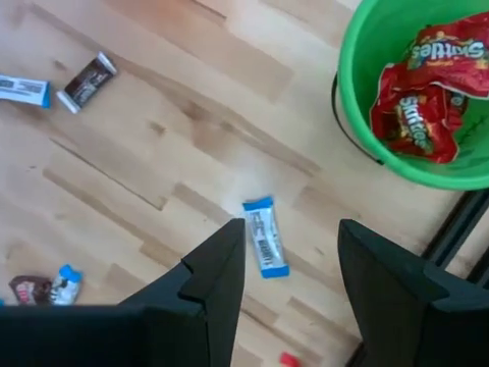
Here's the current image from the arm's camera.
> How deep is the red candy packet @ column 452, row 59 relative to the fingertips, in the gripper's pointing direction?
About 19.1 cm along the axis.
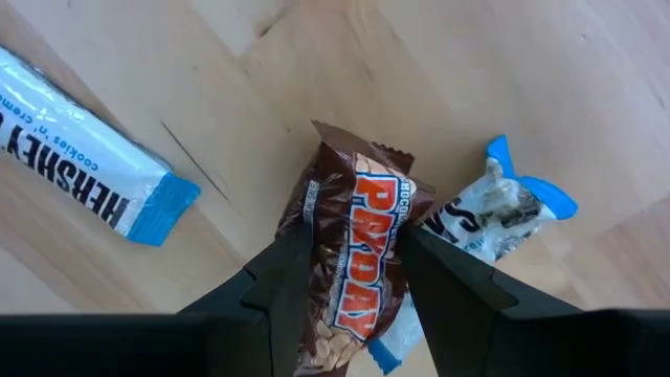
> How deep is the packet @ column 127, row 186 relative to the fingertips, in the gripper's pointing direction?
About 0.9 cm along the axis.
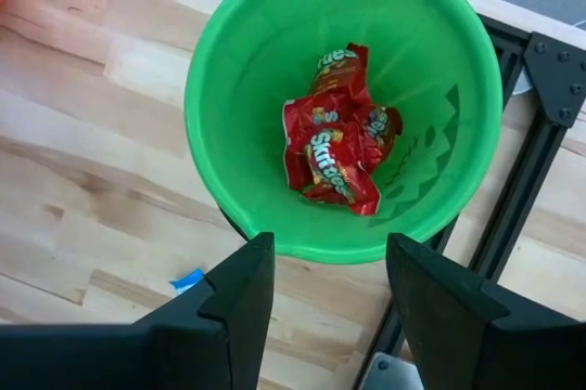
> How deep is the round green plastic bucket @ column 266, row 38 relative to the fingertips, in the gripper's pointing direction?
About 15.0 cm along the axis.
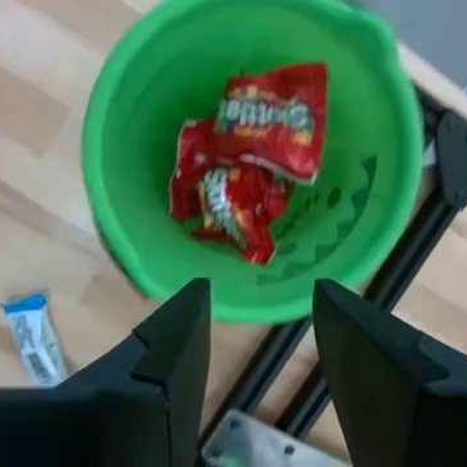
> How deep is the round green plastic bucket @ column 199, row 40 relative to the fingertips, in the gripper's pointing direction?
About 15.1 cm along the axis.
